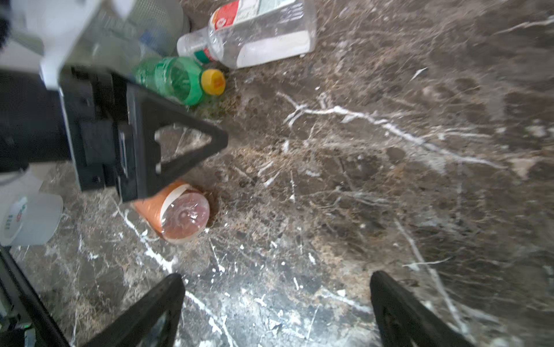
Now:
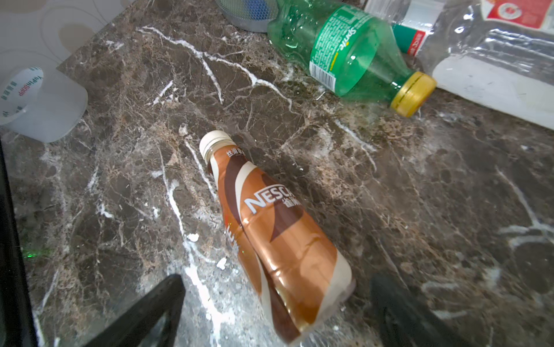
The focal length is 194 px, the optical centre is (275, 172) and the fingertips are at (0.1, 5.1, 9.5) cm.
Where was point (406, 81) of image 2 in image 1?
[201, 78]
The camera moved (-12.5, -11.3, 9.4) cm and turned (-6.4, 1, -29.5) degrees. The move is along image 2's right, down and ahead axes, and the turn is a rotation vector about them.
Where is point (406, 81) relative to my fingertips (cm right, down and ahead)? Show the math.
Match in image 1: (201, 78)
Lens distortion: small
Corrected for the turn = (201, 78) rotated by (6.4, -1, 29.5) degrees = (258, 22)
Parallax in x = 258 - 406 = -148 px
Pixels from centre = 258 - 275 = -17 px
Depth = (focal length * move right - pixels from centre * move ahead) / parallax = (194 * (-12.5) - (-17) * 9.4) / (-148) = (-2425 - (-159.8)) / (-148) = -2265.2 / (-148) = 15.3 cm
Right of the camera ~ 10.4 cm
Down from the camera ~ -6.7 cm
Offset = (right, down, depth) - fingertips = (10.4, -6.7, 15.3) - (0.1, 5.1, 9.5) = (10.3, -11.8, 5.8) cm
Between the fingers? no
